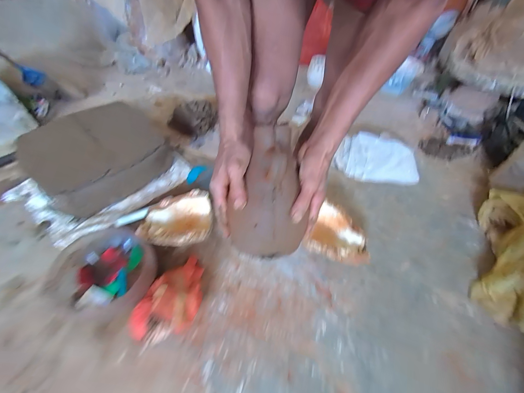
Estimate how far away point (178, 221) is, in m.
0.79
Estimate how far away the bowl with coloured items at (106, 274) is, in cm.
70.0
